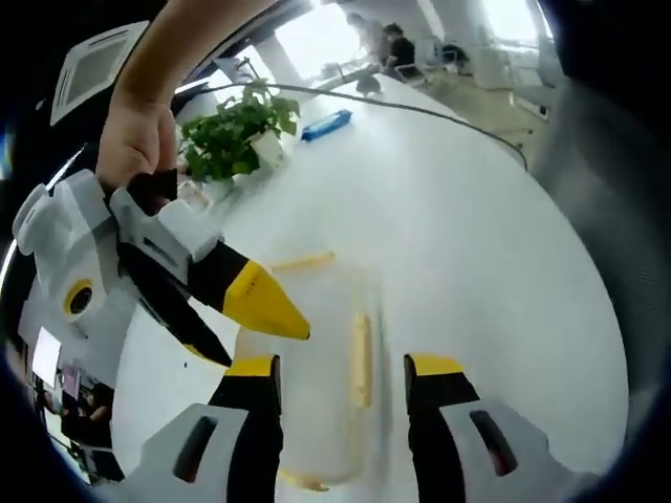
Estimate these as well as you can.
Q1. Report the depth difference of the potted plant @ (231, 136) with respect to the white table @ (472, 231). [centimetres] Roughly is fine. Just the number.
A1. 25

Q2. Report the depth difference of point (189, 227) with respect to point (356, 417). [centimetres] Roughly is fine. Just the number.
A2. -6

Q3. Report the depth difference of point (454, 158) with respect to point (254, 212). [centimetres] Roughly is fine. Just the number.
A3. -18

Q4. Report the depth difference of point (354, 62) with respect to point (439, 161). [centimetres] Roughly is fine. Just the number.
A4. 246

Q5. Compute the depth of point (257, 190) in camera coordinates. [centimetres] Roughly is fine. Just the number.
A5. 57

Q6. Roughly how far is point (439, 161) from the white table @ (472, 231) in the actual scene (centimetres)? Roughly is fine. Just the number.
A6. 16

